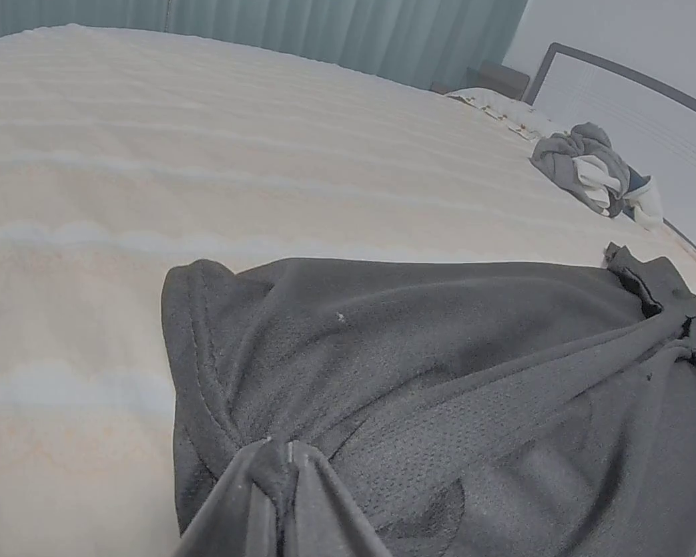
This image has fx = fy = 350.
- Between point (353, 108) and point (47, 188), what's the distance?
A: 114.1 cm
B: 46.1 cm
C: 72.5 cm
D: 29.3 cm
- B: 46.1 cm
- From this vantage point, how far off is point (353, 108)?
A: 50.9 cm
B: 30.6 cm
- A: 50.9 cm
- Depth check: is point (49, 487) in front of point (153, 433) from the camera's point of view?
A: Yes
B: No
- A: Yes
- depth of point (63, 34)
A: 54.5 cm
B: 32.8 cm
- A: 54.5 cm
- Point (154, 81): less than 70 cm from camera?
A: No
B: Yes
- B: Yes
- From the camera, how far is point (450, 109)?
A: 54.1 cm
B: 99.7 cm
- B: 99.7 cm
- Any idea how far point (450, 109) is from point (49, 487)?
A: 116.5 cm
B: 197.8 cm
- A: 116.5 cm
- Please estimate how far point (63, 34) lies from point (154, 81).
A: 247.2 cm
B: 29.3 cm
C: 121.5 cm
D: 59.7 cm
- D: 59.7 cm
